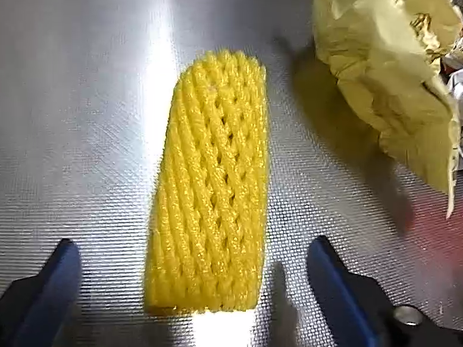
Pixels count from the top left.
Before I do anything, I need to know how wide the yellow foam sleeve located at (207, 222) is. 3.8 centimetres.
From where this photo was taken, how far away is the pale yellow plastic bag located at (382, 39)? 11.8 centimetres.
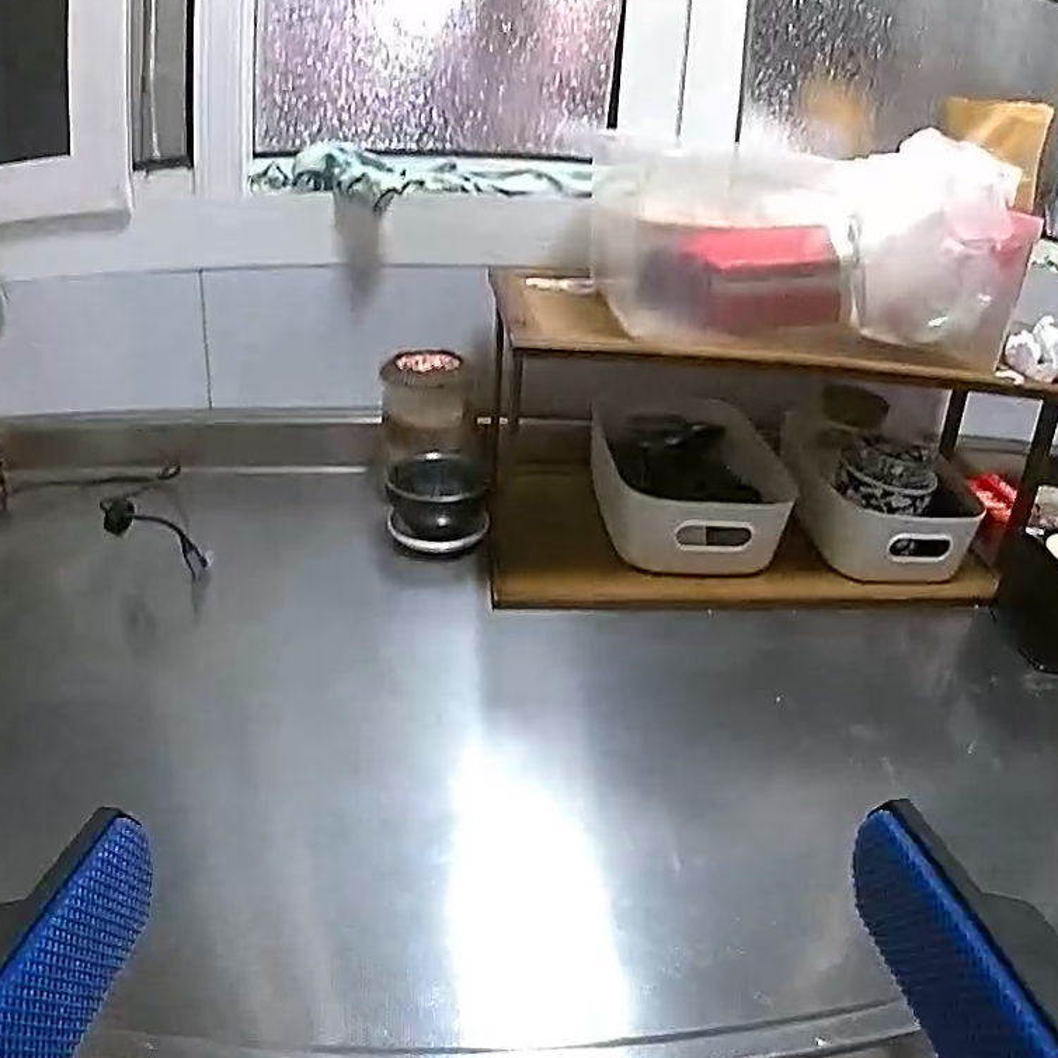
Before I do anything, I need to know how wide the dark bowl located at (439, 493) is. 7.1 centimetres.
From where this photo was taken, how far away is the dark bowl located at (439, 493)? 64.3 centimetres.
